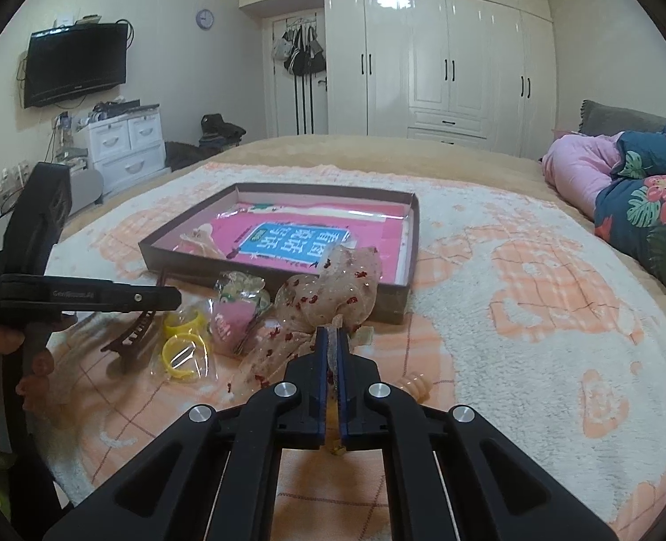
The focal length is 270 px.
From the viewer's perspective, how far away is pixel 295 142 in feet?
4.07

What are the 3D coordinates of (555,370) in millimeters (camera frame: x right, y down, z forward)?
(169, 76, 144)

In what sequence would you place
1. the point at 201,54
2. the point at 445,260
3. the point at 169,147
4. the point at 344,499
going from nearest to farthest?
the point at 344,499
the point at 445,260
the point at 169,147
the point at 201,54

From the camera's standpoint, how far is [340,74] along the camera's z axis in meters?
2.15

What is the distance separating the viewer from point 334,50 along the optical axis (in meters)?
2.02

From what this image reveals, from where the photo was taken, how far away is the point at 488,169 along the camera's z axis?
0.81m

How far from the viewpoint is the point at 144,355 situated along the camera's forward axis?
0.17 metres

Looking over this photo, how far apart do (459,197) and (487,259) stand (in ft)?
0.76

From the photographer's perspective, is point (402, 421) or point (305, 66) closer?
point (402, 421)

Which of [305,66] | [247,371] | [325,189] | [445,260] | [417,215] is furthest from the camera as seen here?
[305,66]

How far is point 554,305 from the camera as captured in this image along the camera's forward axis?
0.681 feet

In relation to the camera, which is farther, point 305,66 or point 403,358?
point 305,66

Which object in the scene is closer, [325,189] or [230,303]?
[230,303]

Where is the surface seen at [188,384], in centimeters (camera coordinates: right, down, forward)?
(-9.6, 7.6, 15.2)

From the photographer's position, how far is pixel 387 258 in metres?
0.29

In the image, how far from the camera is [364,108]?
2.30m

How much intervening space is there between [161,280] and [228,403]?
0.18 m

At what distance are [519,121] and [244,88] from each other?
295.7 cm

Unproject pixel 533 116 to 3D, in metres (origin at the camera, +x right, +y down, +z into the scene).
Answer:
(1.956, -1.491, 1.786)

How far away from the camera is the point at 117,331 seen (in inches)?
7.26

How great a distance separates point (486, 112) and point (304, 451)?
2843 mm

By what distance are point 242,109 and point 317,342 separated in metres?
3.24

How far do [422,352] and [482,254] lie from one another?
177 millimetres
